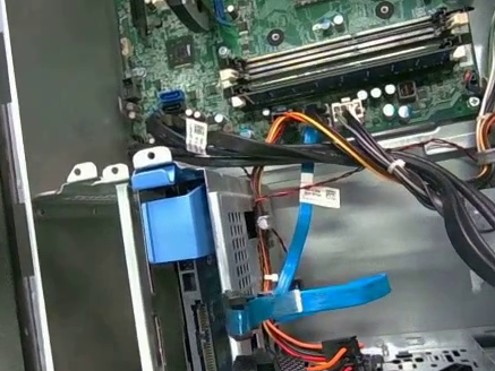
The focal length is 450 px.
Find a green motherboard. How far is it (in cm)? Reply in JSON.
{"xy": [291, 2], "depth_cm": 31.8}
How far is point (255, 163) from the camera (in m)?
0.266
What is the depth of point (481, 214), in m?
0.215
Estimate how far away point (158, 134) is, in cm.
28.0
